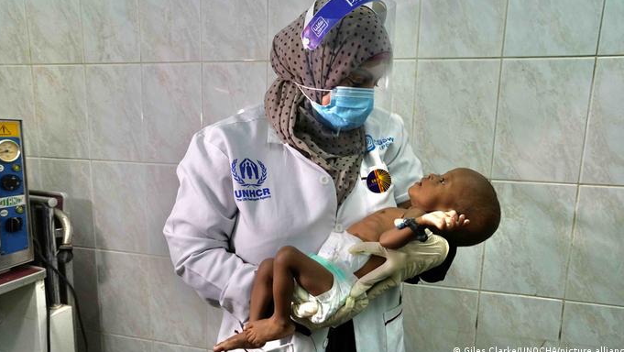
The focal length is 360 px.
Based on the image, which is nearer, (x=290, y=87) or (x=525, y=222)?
(x=290, y=87)

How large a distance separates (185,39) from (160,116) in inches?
14.2

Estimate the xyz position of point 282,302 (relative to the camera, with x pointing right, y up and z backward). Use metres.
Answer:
(-0.07, -0.29, -0.81)

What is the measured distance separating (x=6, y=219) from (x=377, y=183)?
50.7 inches

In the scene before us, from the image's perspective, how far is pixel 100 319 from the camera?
188cm

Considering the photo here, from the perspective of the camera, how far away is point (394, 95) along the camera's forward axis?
1.44 meters

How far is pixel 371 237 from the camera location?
91 cm

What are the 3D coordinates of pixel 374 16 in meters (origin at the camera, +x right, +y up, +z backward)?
(0.16, 0.42, -0.94)

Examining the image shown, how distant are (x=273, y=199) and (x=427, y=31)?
92 centimetres

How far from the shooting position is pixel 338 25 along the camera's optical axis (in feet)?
2.92

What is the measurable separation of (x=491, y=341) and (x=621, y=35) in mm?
1246

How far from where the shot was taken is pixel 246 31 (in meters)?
1.51

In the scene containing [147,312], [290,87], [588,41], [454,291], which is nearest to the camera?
[290,87]

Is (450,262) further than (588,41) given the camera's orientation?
No

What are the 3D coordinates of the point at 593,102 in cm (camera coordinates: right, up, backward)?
(101, 26, -128)

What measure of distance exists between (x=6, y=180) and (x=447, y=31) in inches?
66.0

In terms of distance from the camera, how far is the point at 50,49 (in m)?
1.72

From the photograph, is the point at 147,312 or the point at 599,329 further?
the point at 147,312

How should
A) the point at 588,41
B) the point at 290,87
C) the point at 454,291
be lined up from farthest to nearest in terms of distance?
1. the point at 454,291
2. the point at 588,41
3. the point at 290,87

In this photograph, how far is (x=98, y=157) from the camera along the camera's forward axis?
1.75m

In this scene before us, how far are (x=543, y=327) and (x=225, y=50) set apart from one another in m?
1.74

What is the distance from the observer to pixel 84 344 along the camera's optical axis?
1878 mm

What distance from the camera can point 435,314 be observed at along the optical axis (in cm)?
152
